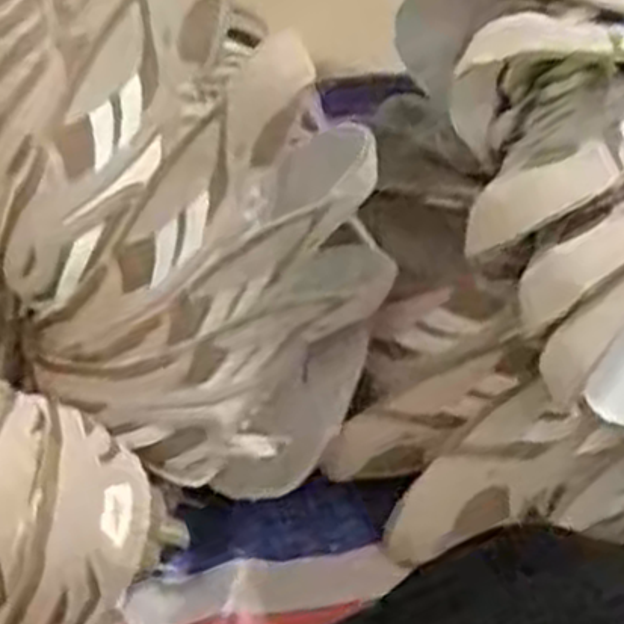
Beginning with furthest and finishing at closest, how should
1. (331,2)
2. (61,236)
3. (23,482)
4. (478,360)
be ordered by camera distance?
(331,2), (478,360), (61,236), (23,482)

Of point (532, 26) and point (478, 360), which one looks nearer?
point (532, 26)

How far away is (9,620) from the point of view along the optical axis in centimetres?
62.1

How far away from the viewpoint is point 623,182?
69.4 centimetres

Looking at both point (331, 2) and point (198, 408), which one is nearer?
point (198, 408)

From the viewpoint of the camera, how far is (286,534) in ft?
2.624

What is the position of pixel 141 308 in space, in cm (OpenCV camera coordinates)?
(-10.2, -0.1, 68.9)

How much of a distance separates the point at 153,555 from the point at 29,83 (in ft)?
0.971

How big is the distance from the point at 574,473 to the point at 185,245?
0.969 ft

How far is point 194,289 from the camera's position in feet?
2.263

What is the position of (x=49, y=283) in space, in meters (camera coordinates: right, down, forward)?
(-0.164, -0.018, 0.719)

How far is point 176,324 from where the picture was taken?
69.0cm

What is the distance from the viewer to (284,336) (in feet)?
2.409

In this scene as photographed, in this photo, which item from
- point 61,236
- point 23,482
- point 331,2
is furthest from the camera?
point 331,2

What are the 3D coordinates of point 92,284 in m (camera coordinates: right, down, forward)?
(-0.131, -0.016, 0.690)

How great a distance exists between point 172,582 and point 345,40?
118.8 cm

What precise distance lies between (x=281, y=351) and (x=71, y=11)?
0.258 metres

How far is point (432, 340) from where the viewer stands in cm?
81.2

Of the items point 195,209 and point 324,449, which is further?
point 324,449

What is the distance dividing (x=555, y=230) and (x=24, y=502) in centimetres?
34.6

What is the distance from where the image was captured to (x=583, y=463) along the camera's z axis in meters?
0.753

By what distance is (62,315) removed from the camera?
0.702 meters

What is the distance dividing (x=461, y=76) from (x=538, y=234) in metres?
0.104
